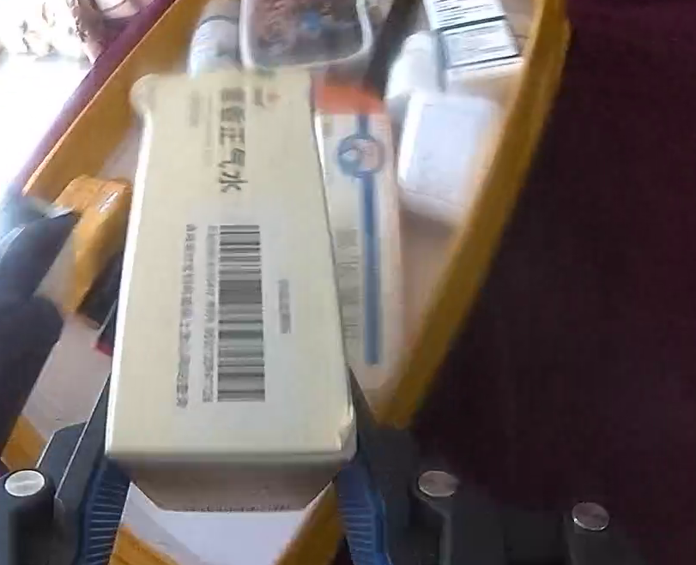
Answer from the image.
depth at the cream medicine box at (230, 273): 4.1 inches
